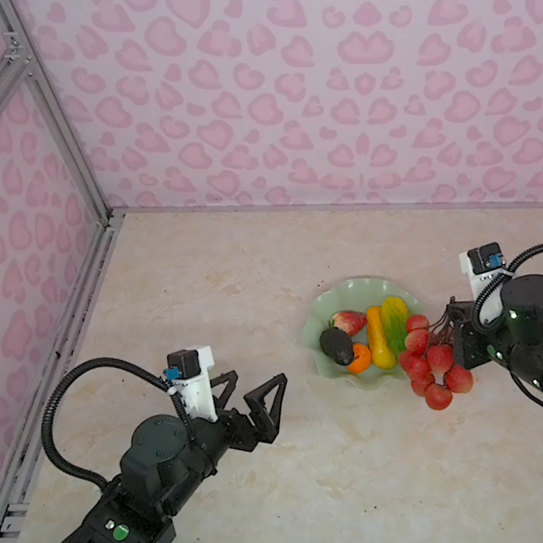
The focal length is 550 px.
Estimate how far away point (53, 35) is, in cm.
95.3
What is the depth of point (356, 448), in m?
0.89
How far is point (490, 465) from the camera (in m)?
0.87
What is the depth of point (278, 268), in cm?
113.3
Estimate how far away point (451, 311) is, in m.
0.74
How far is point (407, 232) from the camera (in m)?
1.20
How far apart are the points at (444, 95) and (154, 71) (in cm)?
55.0
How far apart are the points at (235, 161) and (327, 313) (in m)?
0.41
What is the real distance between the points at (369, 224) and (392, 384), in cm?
42.0
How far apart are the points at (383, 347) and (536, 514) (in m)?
0.34
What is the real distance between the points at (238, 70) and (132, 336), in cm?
53.7
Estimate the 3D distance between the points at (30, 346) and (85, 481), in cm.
52.0
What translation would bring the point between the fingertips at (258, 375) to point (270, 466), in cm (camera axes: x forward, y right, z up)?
10.9, 0.3, -17.0
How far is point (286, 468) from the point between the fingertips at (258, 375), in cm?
20.7
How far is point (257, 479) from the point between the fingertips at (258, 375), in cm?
20.8
